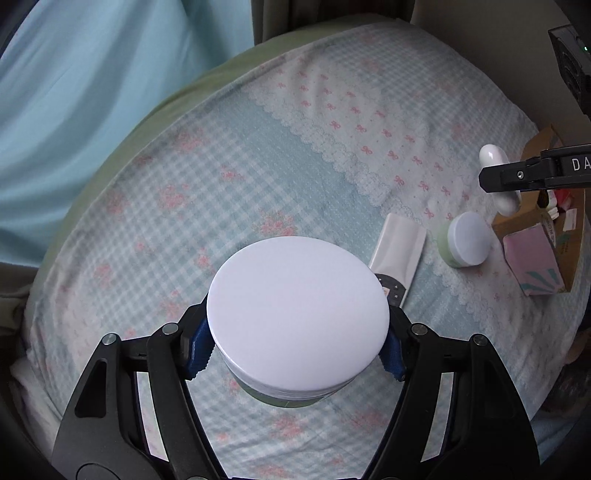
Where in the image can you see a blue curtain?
(92, 92)

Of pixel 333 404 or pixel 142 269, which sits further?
pixel 142 269

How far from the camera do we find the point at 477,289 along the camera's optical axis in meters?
0.241

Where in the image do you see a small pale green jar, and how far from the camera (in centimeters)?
(465,245), 22.1 centimeters

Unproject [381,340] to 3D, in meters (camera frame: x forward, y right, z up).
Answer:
(0.070, 0.031, -0.041)

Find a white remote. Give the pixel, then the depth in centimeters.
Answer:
[399, 251], 24.6 centimeters

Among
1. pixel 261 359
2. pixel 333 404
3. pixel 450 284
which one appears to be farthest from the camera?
pixel 450 284

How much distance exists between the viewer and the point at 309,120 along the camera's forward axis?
314 millimetres

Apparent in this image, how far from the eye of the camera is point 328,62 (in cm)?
34.8

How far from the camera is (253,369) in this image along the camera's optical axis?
2.38 inches

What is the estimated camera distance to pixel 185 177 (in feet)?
0.973

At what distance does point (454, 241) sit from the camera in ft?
0.741

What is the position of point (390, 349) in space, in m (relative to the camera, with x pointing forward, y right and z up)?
(0.072, 0.036, -0.047)

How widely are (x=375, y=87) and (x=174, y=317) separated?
1.560 feet

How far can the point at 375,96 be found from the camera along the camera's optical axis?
12.77 inches

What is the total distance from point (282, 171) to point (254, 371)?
26.1cm

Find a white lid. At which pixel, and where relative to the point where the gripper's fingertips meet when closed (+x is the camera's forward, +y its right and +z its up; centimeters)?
[297, 314], offset (-5.7, 0.1, 0.4)

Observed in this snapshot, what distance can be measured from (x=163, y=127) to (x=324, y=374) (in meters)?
0.413

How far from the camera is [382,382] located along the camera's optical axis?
21.8 centimetres

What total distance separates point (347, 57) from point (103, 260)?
57.7 centimetres

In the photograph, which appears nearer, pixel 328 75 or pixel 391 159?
pixel 391 159
